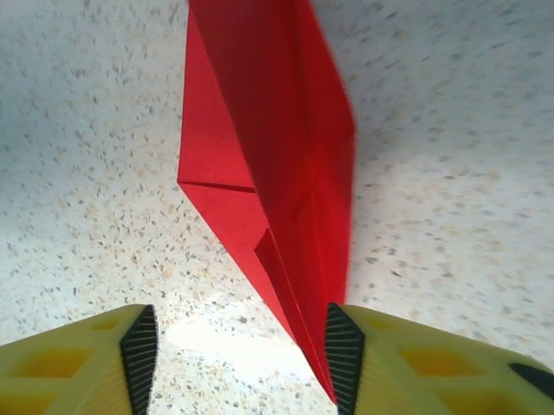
Which way should you move, and how far in each direction, so you point directly at the plane at (266, 136)? A rough figure will do. Don't use digits.
right one centimetre / up two centimetres
tcp to the plane at (266, 136) along the approach axis, how far
A rough figure will do. Don't use digits.
eight centimetres
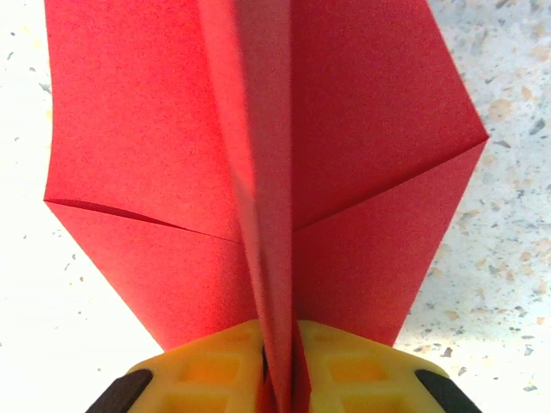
Which way should you move, and how far in each direction, so you point directly at the paper plane at (343, 155)? A rough figure will do. Don't use digits.
right one centimetre / up five centimetres
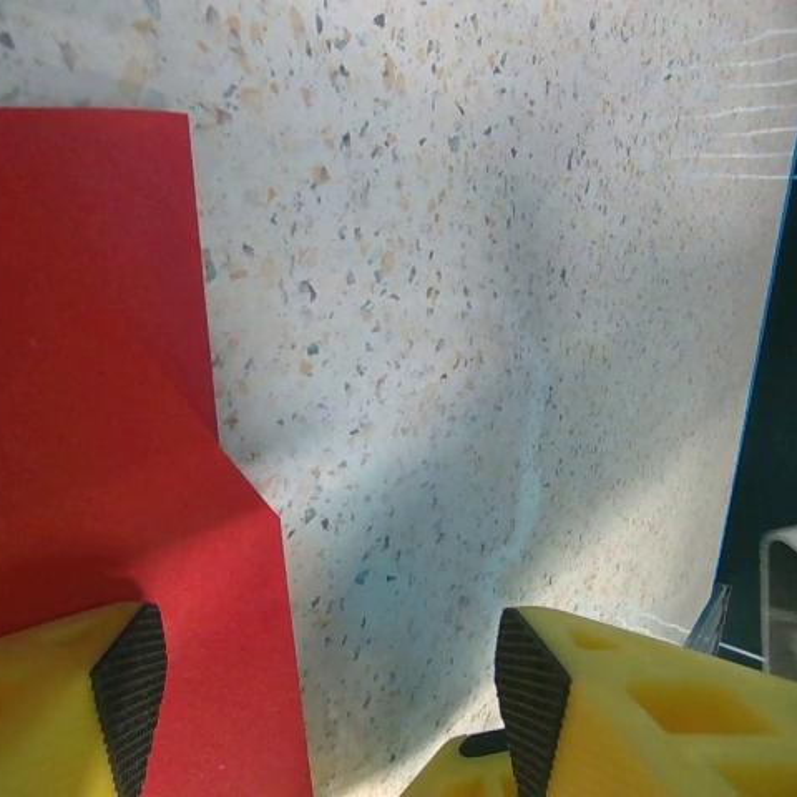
Which way should you move, and how far in each direction, so you point directly at the folded red paper at (7, 367)? A rough figure will do. Don't use digits.
left four centimetres / up four centimetres
